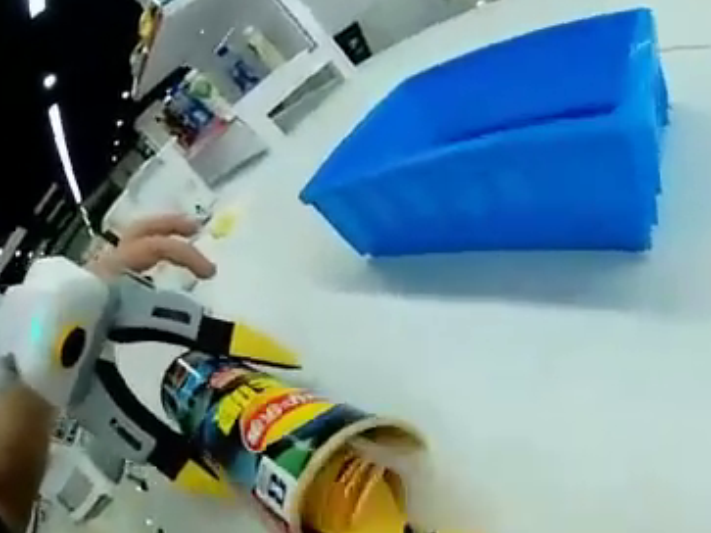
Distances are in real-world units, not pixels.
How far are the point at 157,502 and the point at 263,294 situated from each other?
0.236 meters

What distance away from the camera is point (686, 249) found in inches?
5.78

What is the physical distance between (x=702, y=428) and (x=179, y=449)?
26.9 cm

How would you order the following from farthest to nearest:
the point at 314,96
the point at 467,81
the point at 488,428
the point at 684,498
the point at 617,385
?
the point at 314,96, the point at 467,81, the point at 488,428, the point at 617,385, the point at 684,498

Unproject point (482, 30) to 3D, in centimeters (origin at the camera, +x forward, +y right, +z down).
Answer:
(69.9, 22.6, -48.1)

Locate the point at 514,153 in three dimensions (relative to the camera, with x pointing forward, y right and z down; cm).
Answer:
(16.6, 6.7, -5.1)

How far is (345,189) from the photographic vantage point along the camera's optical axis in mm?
256

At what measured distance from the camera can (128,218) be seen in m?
1.025

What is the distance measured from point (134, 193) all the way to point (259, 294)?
812mm

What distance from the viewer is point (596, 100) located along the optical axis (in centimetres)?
25.5

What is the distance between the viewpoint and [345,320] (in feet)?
0.950

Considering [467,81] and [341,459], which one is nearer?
[341,459]

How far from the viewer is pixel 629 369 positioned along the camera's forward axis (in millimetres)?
133

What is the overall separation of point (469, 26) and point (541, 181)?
82.2 cm

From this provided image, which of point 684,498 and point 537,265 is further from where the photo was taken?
point 537,265

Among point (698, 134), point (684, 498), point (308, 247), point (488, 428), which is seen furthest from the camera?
point (308, 247)

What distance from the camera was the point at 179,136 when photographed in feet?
4.629

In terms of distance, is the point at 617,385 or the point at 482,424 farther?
the point at 482,424

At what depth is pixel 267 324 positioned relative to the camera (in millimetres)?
372

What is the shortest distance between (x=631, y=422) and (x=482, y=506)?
0.068 metres

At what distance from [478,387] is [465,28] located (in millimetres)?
888

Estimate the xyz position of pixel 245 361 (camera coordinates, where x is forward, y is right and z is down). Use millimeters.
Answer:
(252, -71, 58)

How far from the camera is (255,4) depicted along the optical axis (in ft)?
3.508
